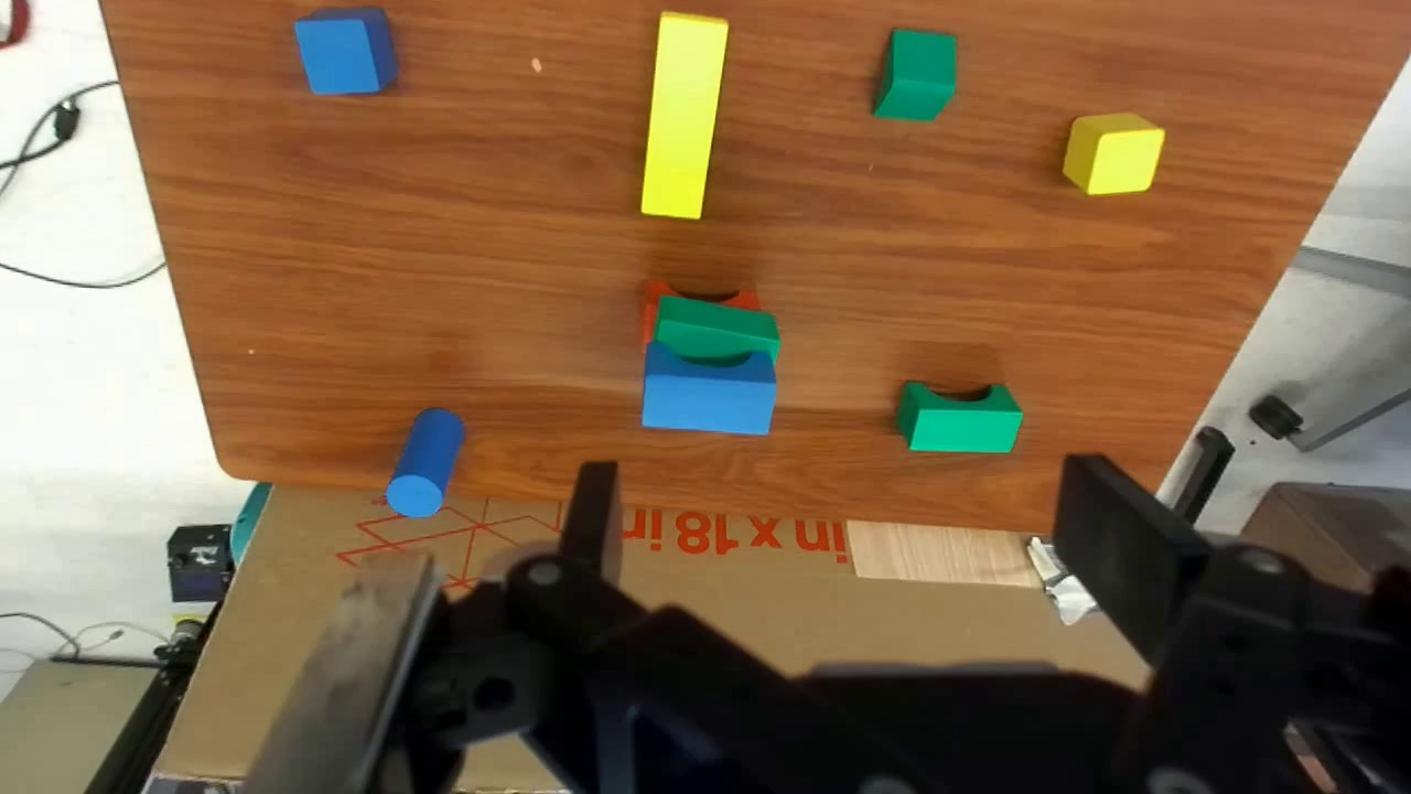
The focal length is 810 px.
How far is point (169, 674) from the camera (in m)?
1.64
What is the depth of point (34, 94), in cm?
104.2
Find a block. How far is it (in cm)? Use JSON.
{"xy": [688, 34], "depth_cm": 34.3}
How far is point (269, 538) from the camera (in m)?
0.48
